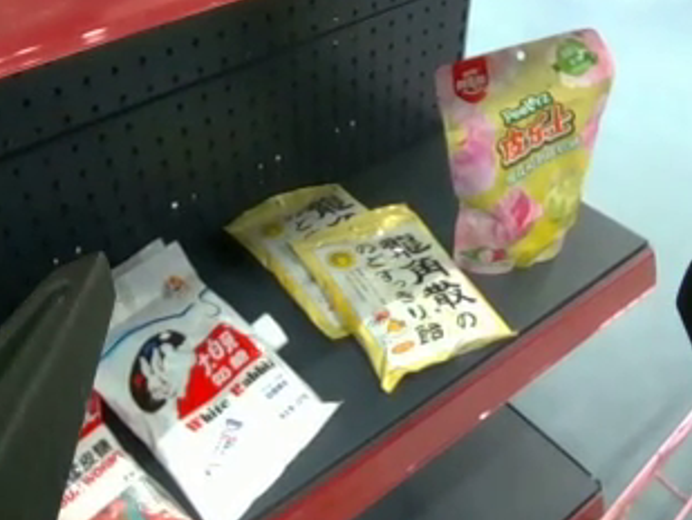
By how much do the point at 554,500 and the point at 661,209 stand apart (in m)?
0.994

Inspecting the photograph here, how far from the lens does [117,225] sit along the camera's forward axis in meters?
0.671

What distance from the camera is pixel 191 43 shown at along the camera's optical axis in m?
0.628

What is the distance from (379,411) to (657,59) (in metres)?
2.018

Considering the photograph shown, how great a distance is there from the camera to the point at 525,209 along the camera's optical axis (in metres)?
0.669

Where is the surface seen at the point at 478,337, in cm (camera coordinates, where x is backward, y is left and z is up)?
(-62.5, -11.4, -6.8)

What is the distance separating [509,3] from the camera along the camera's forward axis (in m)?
2.579

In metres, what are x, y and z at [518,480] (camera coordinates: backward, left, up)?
(-0.953, -0.230, -0.296)

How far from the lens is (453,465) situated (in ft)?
3.184

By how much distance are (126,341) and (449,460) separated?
0.549 metres

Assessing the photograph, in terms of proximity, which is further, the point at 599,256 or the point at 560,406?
the point at 560,406

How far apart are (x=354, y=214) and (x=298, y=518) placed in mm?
315

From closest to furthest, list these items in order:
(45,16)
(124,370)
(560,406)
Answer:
(45,16)
(124,370)
(560,406)

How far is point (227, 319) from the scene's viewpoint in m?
0.597

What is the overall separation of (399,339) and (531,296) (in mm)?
146

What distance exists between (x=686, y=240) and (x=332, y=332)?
4.053 ft

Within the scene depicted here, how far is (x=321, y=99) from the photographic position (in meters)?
0.749

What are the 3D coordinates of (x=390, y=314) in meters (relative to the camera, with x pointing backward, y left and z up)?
(-0.625, -0.039, -0.049)

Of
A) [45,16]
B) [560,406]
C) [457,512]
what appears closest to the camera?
[45,16]

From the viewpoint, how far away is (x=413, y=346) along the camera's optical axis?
23.93 inches

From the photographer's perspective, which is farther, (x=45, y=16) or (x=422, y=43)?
(x=422, y=43)

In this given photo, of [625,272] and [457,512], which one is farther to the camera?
[457,512]

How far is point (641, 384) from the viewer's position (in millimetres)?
1185
